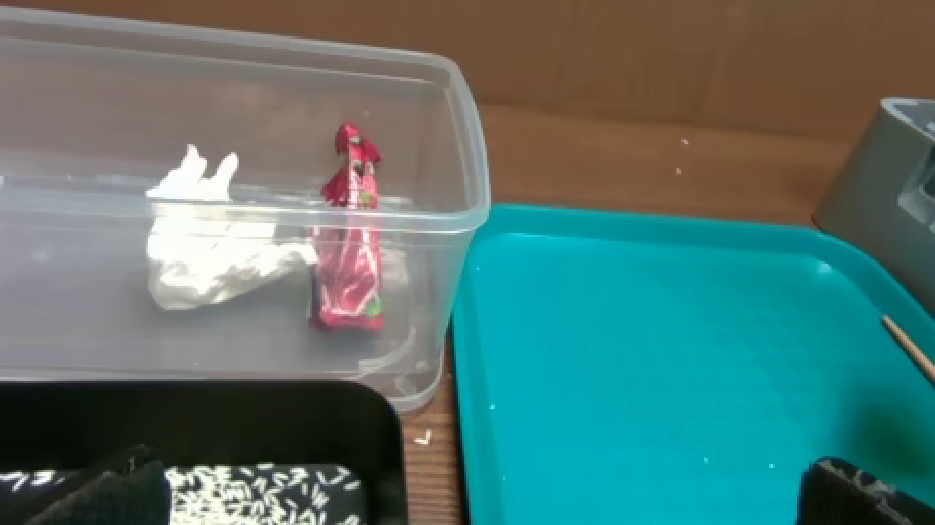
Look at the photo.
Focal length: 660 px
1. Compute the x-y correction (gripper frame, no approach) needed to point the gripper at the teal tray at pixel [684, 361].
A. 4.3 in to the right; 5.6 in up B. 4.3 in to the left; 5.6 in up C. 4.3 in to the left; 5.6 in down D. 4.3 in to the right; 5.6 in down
D.
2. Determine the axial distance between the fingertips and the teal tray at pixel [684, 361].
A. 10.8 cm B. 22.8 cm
B.
